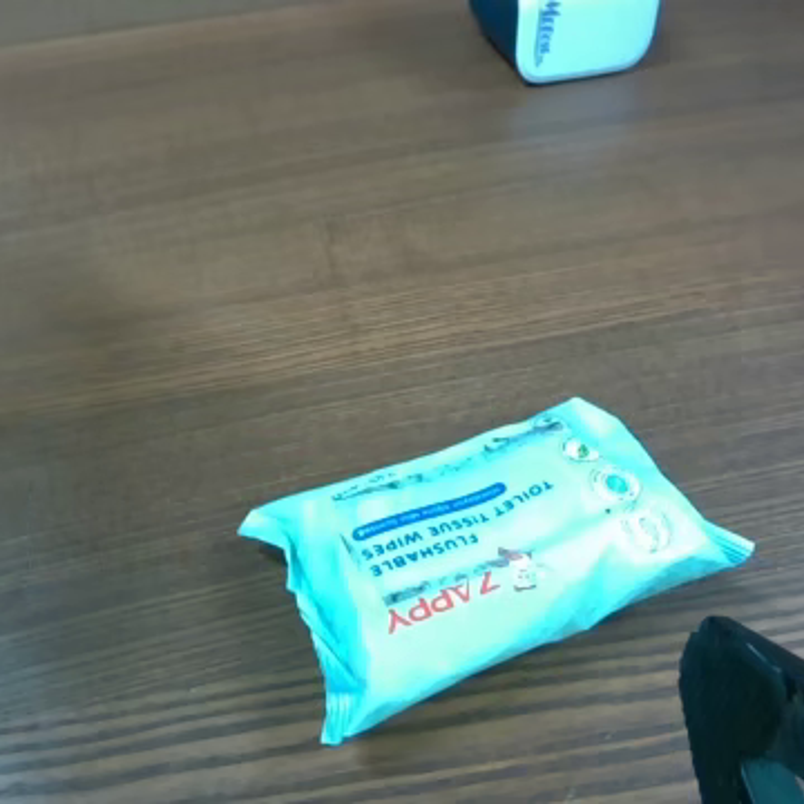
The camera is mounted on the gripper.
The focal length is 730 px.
Tell me the sideways offset of the wipes pack at (x=474, y=550) relative to the end effector. In inches, please. Around 1.8 inches right.
tcp to the wipes pack at (x=474, y=550) along the approach axis, how far
In inches, please. About 3.8 inches along the axis.
